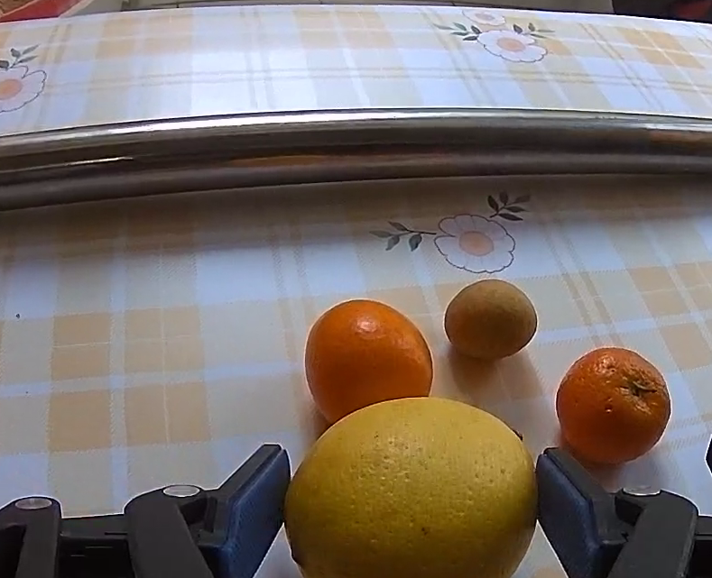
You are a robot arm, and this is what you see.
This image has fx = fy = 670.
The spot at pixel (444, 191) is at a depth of 27 centimetres.
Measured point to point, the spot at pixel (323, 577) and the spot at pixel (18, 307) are 14 centimetres apart.
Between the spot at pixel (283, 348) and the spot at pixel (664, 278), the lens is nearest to the spot at pixel (283, 348).
